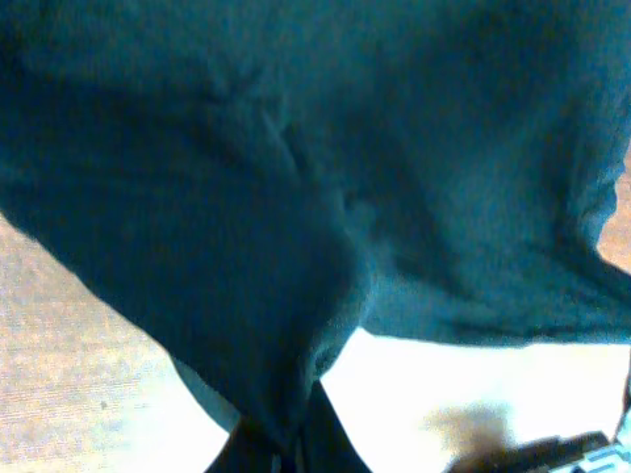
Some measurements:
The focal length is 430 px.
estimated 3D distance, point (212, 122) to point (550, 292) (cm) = 34
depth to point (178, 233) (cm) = 21
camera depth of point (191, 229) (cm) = 22
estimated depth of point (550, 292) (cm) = 40
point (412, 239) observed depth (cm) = 32
